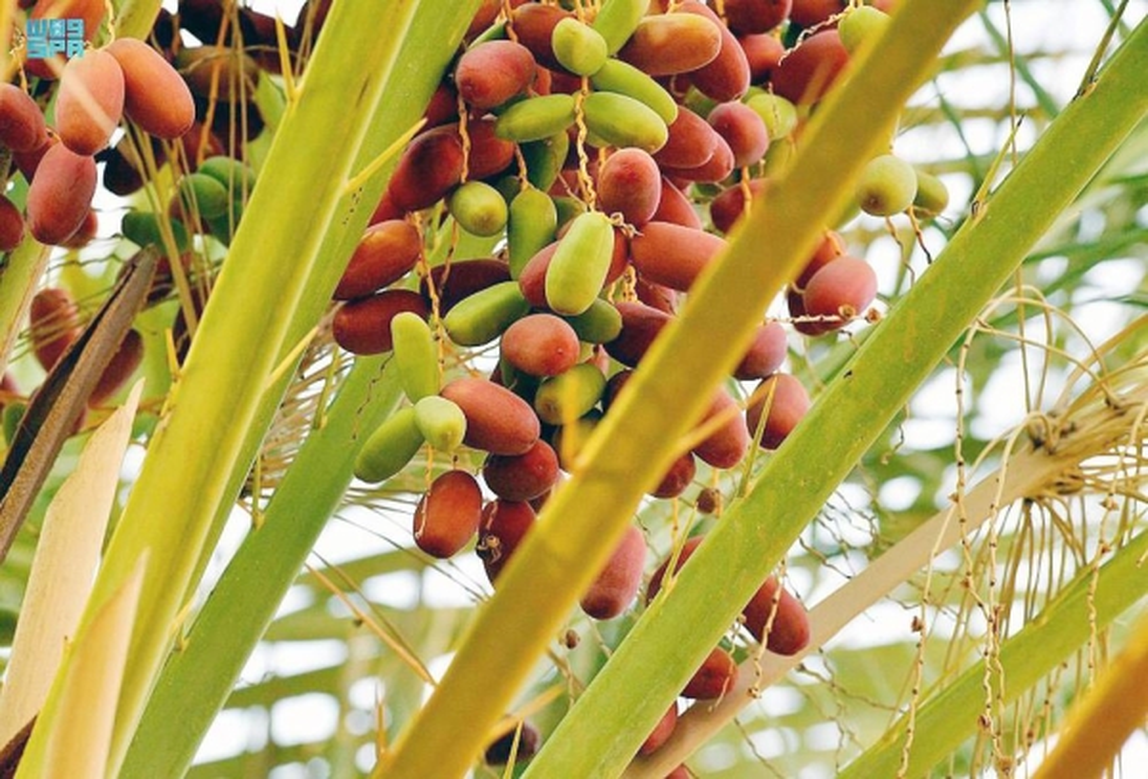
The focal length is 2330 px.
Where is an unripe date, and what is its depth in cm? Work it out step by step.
Position in the image: (672, 44)
Edge pixels: (618, 52), (720, 37)
Size in the image = √((720 − 618)² + (52 − 37)²) = 103 px
Physical size ≈ 3.3 cm
Distance from the camera = focal length × physical size / size in the image = 2330 × 3.3 / 103 = 74.7 cm
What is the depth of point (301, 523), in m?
0.771
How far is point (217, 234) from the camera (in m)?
0.957
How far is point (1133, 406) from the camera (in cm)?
85.8
